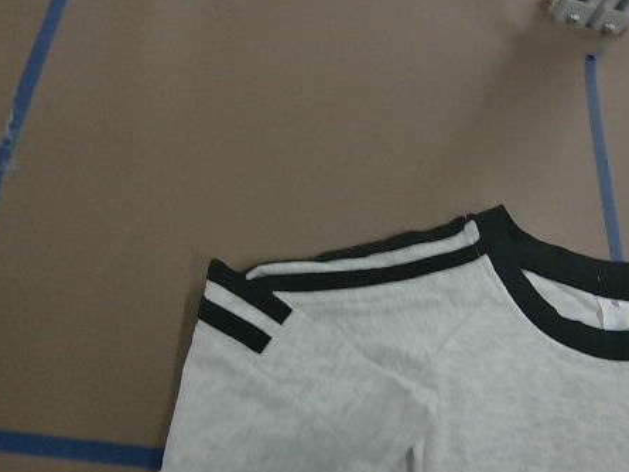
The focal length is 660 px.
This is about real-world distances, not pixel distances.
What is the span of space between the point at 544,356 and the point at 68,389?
0.26 m

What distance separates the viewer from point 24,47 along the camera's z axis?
445 mm

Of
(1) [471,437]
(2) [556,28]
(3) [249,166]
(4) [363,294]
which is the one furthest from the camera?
(2) [556,28]

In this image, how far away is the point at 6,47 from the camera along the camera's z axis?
1.453ft

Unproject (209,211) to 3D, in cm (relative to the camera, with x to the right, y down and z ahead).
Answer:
(-6.3, -1.5, 40.5)

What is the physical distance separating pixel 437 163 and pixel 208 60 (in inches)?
6.86

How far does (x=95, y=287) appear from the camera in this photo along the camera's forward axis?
368mm

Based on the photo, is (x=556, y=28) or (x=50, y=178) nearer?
(x=50, y=178)

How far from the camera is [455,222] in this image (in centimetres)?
42.3

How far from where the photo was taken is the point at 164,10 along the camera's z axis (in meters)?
0.48

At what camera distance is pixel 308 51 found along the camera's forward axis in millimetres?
487

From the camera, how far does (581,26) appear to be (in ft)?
1.76

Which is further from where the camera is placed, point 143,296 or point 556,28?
point 556,28

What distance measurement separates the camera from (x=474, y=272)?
0.40m

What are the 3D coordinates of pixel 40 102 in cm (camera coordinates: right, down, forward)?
(-17.1, -8.4, 42.5)

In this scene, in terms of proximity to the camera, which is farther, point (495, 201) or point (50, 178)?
point (495, 201)

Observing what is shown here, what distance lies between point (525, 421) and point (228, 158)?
0.24 meters

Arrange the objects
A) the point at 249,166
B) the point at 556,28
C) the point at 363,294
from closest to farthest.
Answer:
the point at 363,294
the point at 249,166
the point at 556,28

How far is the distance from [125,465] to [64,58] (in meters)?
0.27

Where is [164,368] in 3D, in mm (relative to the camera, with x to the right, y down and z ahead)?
(-79, 70, 352)

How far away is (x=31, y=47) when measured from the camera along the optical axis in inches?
17.56

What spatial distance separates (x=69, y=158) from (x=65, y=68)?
0.238 feet

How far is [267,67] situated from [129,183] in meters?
0.14
